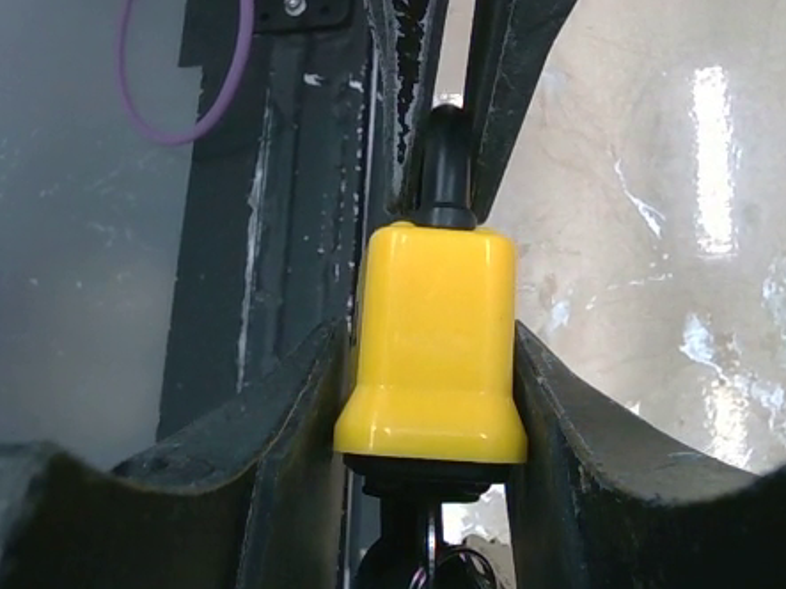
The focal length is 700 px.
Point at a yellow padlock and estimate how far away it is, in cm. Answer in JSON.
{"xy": [432, 398], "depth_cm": 9.8}
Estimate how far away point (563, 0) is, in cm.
10.7
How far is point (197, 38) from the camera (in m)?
0.45
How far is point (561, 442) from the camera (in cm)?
8.3
